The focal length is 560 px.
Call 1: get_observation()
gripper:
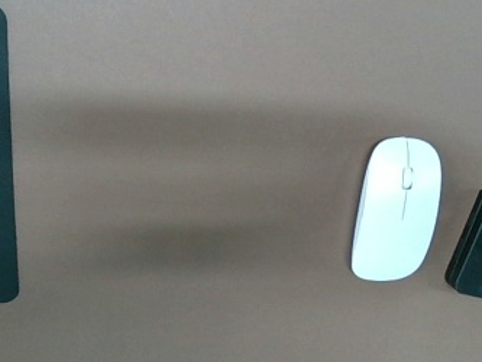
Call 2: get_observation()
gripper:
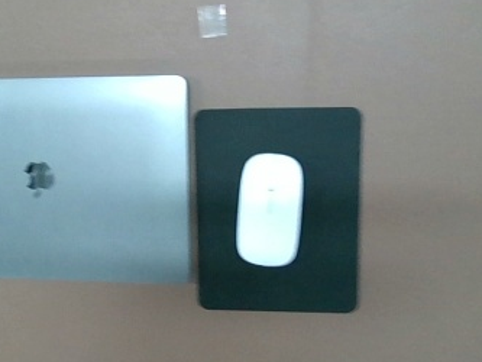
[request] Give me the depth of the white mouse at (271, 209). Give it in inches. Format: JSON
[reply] {"estimate_in": 21.9}
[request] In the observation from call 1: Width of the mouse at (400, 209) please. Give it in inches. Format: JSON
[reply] {"estimate_in": 2.4}
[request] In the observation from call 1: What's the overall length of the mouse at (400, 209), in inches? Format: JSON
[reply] {"estimate_in": 4.4}
